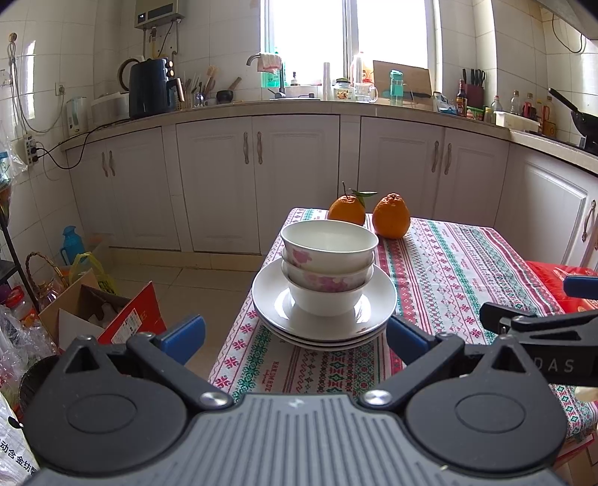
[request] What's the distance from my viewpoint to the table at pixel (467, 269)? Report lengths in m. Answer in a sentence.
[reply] The distance from the camera to the table at pixel (467, 269) is 0.460 metres.
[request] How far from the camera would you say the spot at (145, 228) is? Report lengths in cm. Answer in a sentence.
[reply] The distance from the camera to the spot at (145, 228) is 140.3 centimetres.
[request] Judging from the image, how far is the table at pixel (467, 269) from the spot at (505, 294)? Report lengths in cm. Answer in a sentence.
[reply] A string stretched from the table at pixel (467, 269) to the spot at (505, 294) would measure 9.4 centimetres.
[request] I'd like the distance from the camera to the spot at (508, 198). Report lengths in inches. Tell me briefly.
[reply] The depth of the spot at (508, 198) is 40.4 inches.
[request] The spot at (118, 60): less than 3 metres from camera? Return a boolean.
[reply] True
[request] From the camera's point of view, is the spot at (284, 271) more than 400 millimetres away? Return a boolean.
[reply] False
